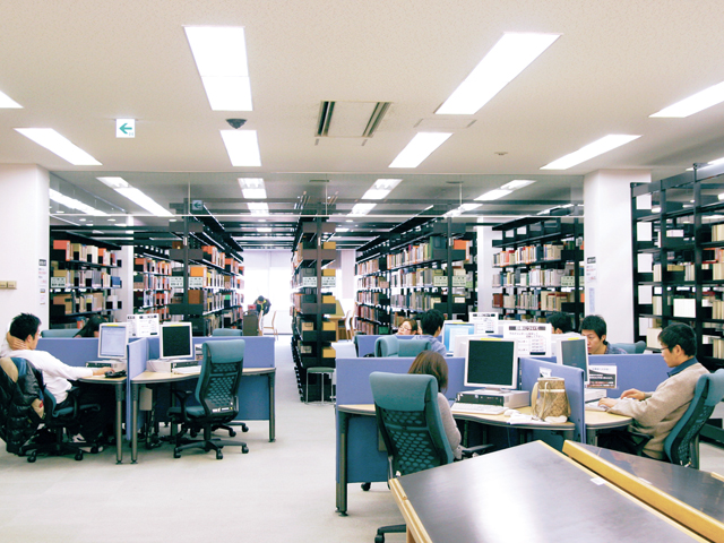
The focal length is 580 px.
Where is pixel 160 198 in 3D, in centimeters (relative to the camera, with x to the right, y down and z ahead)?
(-336, -121, 972)

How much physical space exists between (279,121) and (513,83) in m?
2.29

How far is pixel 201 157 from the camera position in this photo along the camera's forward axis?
23.7 feet

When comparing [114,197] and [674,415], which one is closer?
[674,415]

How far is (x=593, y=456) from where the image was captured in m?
1.73

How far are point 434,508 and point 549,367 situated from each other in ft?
8.39

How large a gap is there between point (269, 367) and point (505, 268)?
664cm

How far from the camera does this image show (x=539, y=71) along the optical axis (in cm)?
446

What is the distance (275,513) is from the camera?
403 centimetres

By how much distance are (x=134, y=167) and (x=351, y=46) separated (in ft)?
15.9

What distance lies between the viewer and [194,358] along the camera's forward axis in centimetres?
602

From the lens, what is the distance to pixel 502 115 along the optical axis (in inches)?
219

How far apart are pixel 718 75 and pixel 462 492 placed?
4455 millimetres

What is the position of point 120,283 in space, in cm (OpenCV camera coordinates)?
(-482, 24, 1165)

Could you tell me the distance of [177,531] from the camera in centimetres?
370

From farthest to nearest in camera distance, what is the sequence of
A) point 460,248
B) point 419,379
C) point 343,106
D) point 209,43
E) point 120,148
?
point 460,248
point 120,148
point 343,106
point 209,43
point 419,379

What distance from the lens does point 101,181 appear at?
8375 mm

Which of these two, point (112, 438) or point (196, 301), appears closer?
point (112, 438)

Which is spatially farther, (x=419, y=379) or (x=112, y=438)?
(x=112, y=438)

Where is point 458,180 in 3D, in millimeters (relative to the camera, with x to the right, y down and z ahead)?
(1394, -1313, 8414)

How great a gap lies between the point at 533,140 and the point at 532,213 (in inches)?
112

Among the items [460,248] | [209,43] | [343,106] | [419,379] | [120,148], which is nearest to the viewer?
[419,379]

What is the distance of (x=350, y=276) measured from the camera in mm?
21484
